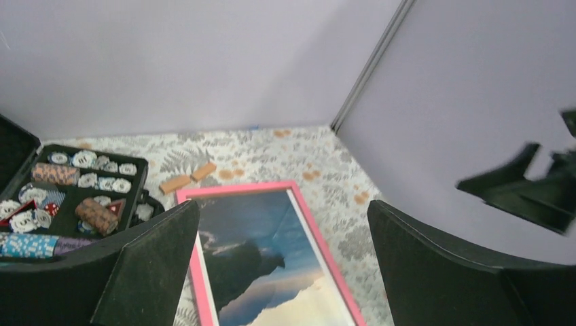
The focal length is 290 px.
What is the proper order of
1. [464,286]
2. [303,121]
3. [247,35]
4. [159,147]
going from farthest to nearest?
1. [303,121]
2. [159,147]
3. [247,35]
4. [464,286]

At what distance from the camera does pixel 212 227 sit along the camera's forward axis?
0.688 meters

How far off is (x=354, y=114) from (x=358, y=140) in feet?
0.337

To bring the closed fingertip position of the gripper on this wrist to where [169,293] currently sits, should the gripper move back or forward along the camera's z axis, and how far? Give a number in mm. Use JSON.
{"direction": "back", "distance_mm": 39}

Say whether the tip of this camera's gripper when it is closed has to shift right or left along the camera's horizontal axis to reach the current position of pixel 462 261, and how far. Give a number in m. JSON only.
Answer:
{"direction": "right", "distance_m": 0.044}

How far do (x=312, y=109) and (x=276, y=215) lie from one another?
1.562ft

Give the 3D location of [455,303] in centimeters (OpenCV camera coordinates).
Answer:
(4.2, 3.5, 7.3)

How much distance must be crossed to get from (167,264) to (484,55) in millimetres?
911

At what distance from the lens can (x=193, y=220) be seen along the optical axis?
13.9 cm

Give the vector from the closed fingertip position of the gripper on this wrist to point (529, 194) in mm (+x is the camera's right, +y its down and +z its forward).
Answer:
(272, 13, 175)

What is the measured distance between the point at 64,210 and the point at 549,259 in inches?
42.32

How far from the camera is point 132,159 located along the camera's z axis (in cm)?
67.9

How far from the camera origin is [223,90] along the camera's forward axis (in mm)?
831

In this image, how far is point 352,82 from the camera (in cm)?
107.8

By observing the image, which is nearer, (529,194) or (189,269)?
(529,194)

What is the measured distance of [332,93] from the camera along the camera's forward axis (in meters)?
1.073

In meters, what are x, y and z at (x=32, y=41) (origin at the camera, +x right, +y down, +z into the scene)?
(-0.477, -0.233, 0.538)

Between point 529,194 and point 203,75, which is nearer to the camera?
point 529,194

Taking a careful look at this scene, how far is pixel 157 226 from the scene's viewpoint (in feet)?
0.332

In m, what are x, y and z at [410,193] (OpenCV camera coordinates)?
(0.411, 0.094, 0.987)

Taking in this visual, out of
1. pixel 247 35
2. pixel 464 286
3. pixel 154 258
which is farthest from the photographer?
pixel 247 35

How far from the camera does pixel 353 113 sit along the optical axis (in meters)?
1.149

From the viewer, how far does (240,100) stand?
889mm

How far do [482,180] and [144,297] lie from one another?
46.3cm

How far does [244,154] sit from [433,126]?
585mm

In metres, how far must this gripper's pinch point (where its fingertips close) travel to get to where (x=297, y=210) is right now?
0.674

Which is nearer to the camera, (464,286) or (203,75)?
(464,286)
